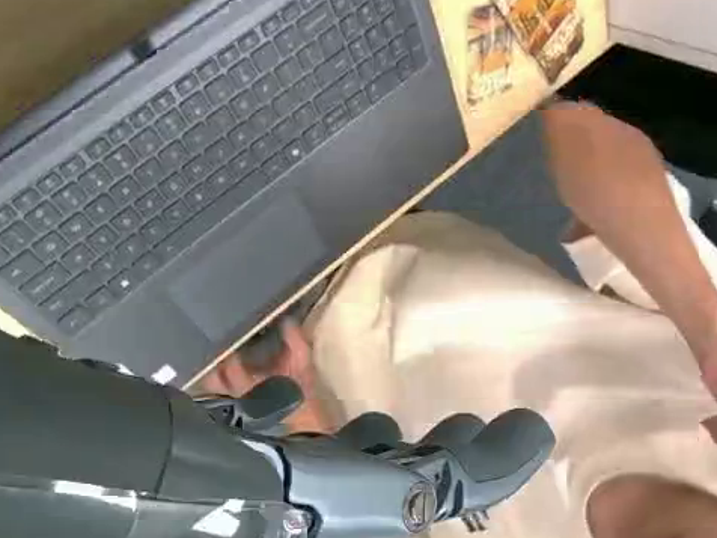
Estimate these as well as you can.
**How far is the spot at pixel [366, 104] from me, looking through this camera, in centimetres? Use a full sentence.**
Seen from the camera, the spot at pixel [366, 104] lies at a depth of 51.9 cm.

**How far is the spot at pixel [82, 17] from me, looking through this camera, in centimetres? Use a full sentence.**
Seen from the camera, the spot at pixel [82, 17] lies at a depth of 37.3 cm.

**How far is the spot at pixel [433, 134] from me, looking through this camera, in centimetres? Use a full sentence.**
Seen from the camera, the spot at pixel [433, 134] lies at a depth of 58.5 cm.

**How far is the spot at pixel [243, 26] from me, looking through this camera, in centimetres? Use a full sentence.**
Seen from the camera, the spot at pixel [243, 26] lies at a depth of 41.9 cm.

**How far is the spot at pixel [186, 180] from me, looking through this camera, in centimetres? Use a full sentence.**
Seen from the camera, the spot at pixel [186, 180] lies at a depth of 45.4 cm.

